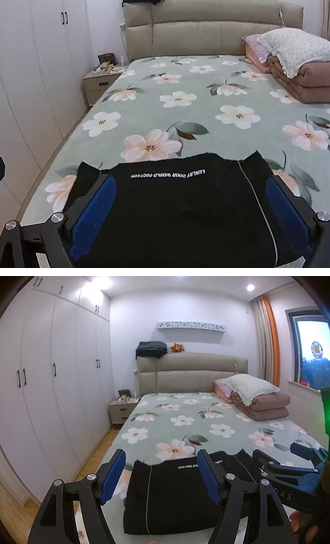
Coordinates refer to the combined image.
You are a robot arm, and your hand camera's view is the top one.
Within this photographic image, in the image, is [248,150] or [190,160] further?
[248,150]

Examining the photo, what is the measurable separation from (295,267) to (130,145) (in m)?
0.63

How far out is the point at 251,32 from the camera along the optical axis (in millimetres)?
1513

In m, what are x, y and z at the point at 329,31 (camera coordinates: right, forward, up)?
(1.853, 1.350, 1.176)

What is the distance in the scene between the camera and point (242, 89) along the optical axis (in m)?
1.00

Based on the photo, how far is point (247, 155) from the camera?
576 millimetres

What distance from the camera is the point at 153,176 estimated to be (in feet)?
1.40

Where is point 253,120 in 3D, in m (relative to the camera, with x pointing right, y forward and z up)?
(0.370, 0.743, 0.055)

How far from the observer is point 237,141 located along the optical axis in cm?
64.2

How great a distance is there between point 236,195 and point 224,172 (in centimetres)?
6.4

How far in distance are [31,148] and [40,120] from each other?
239 millimetres

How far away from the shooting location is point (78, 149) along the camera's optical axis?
0.70 meters

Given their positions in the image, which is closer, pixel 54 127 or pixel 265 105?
pixel 265 105

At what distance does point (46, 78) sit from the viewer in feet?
4.35

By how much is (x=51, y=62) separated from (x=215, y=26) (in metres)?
1.53

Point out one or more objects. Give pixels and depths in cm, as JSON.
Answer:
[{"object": "floral green bedsheet", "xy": [224, 108], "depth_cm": 84.5}]

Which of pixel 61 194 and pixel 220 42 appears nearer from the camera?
pixel 61 194

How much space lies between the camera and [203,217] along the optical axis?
0.34 meters
